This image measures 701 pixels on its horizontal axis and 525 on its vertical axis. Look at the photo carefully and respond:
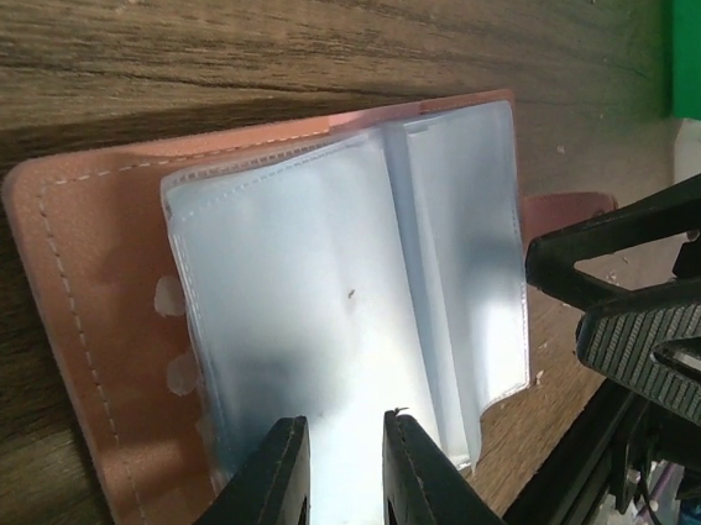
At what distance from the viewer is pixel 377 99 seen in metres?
0.121

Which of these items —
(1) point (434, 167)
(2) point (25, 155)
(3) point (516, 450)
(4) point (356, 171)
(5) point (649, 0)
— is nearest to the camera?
(2) point (25, 155)

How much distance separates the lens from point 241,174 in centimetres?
7.9

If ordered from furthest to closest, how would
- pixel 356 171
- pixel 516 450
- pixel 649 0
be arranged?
pixel 649 0 > pixel 516 450 > pixel 356 171

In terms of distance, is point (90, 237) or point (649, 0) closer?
point (90, 237)

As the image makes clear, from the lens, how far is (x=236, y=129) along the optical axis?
0.291ft

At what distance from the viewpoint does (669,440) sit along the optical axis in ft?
1.309

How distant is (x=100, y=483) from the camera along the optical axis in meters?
0.077

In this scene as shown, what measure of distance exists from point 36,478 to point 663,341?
0.125 m

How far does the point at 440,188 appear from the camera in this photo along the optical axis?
12.7 centimetres

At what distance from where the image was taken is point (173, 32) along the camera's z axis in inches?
3.18

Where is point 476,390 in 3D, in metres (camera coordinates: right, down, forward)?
(0.039, 0.039, 0.148)

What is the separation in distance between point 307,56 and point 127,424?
79mm

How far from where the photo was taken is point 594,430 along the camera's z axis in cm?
32.6

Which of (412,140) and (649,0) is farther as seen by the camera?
(649,0)

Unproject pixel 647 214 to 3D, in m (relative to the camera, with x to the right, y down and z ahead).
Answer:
(0.089, -0.014, 0.145)

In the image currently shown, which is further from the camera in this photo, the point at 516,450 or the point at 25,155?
the point at 516,450

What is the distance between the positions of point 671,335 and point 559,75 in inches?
5.53

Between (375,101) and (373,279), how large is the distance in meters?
0.046

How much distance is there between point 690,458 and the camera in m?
0.391

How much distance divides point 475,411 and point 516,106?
11.1 centimetres

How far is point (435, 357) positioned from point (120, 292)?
0.083 metres

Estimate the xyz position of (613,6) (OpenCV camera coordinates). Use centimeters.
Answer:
(13.7, -13.3, 25.2)
